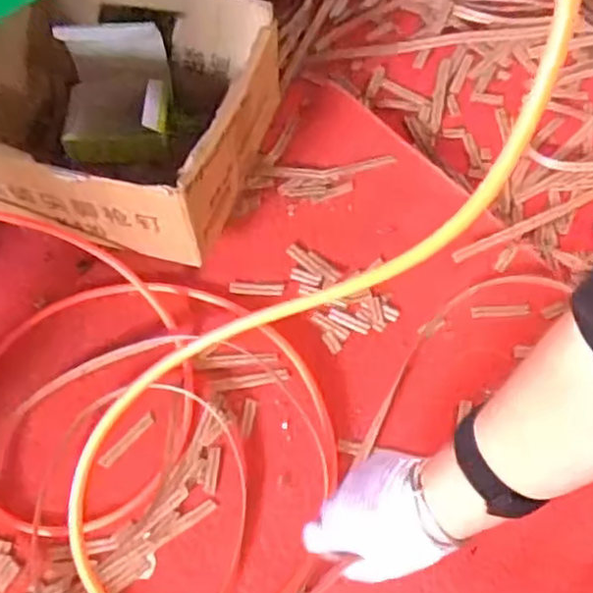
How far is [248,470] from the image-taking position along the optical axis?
25.57 inches

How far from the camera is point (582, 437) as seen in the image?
1.123 ft

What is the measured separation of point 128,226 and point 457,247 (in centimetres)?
31.5

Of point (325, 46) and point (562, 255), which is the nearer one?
point (562, 255)

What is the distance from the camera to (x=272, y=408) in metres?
0.67

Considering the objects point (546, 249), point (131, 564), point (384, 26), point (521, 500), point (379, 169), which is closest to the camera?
point (521, 500)

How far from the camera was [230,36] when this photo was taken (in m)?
0.75

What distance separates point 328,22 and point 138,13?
0.734ft

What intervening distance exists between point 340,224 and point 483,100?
22.4cm

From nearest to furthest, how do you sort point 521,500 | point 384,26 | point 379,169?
point 521,500
point 379,169
point 384,26

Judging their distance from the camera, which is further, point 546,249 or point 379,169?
point 379,169

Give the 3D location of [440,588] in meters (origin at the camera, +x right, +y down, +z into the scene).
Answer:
(0.122, 0.250, 0.575)

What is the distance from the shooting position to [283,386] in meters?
0.68

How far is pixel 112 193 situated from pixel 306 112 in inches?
10.36

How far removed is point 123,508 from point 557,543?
0.39 metres

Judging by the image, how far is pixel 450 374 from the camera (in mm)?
666

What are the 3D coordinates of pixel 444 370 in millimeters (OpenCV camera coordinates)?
(143, 72, 669)

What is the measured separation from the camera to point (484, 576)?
573 millimetres

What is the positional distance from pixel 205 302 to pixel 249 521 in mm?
221

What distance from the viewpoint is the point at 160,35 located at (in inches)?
29.56

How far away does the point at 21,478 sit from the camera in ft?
2.19

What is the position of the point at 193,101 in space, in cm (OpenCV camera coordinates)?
(-10.7, -20.5, 78.0)
